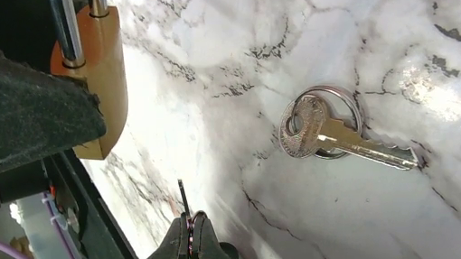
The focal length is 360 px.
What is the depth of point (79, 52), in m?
0.070
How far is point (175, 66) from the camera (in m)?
0.163
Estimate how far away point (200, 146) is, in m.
0.167
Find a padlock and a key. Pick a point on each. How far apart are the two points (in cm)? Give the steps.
Padlock: at (93, 31), depth ≈ 7.8 cm
Key: at (312, 131), depth ≈ 10.8 cm
Gap in the image plane ≈ 6.0 cm
Depth gap = 10.8 - 7.8 = 3.0 cm
Straight-line distance = √(gap in the image plane² + depth gap²) = √(6.0² + 3.0²) = 6.7 cm
